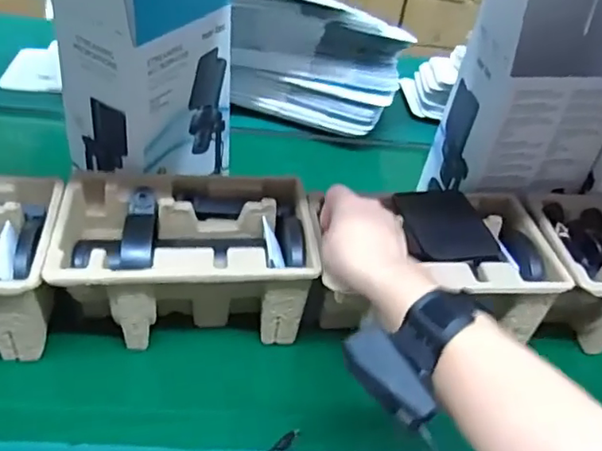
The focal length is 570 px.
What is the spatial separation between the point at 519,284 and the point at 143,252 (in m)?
0.329

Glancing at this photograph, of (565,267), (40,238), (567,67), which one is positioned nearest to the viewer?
(40,238)

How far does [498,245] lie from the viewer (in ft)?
1.776

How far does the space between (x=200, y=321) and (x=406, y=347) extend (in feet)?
0.778

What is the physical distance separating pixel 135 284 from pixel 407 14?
68.82 inches

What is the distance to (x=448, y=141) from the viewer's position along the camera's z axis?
26.76 inches

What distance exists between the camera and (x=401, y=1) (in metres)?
1.928

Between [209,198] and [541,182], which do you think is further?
[541,182]

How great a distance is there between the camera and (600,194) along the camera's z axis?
633 millimetres

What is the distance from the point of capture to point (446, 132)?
685mm

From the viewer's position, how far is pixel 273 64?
838 mm

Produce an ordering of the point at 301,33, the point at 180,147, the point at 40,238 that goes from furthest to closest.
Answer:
the point at 301,33 > the point at 180,147 > the point at 40,238

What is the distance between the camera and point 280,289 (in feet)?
1.634

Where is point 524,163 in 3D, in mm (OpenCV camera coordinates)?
(245, -68, 625)

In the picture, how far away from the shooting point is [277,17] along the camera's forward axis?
80.3cm

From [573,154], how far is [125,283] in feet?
1.625

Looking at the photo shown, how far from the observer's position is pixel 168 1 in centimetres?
50.9

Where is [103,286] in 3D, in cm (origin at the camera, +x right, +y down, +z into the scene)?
(-16.3, 5.0, 47.3)

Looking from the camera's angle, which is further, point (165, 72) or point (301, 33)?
point (301, 33)

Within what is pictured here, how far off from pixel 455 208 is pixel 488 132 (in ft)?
0.311

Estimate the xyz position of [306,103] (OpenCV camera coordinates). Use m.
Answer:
(0.008, -0.184, 0.863)

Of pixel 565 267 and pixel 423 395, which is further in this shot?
pixel 565 267

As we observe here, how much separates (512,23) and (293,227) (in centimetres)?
28.4
